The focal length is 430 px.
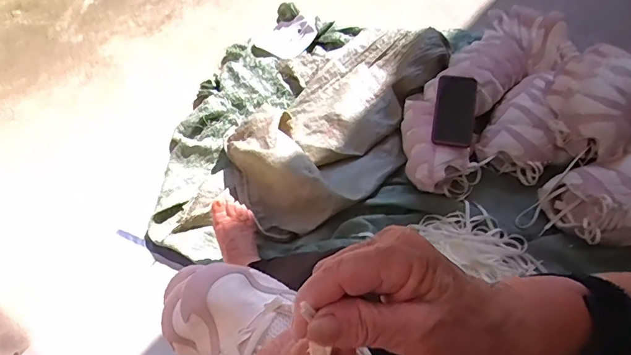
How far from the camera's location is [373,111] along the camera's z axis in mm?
1049

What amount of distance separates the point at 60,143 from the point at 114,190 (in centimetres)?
22.9

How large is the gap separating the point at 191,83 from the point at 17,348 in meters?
0.742

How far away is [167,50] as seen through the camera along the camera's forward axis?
1.315m

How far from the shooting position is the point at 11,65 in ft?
4.243

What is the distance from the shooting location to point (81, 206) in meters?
1.013

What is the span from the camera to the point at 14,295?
868 mm

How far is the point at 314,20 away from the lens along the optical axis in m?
1.262

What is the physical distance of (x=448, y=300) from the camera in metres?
0.202

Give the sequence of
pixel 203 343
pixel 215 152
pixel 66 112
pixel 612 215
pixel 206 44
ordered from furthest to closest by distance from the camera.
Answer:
pixel 206 44 → pixel 66 112 → pixel 215 152 → pixel 612 215 → pixel 203 343

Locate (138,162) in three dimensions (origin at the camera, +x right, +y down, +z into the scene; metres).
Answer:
(-0.445, -0.036, 1.078)

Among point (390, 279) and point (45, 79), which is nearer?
point (390, 279)

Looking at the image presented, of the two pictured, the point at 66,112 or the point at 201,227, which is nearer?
the point at 201,227

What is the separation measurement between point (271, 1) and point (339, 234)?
0.912 meters

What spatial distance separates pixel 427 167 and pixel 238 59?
63.4cm

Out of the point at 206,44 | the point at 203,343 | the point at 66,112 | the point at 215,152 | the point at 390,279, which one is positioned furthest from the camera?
the point at 206,44

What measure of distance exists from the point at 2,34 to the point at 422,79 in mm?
1334

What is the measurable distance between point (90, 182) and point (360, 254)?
1.019m

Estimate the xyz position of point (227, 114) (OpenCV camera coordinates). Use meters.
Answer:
(-0.222, -0.158, 1.081)

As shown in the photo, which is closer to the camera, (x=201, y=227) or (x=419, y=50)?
(x=201, y=227)

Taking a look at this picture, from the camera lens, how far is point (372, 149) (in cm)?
102.9

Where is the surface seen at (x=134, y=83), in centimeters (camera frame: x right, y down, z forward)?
(-51.8, -27.0, 123.1)

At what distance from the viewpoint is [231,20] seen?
4.548 feet
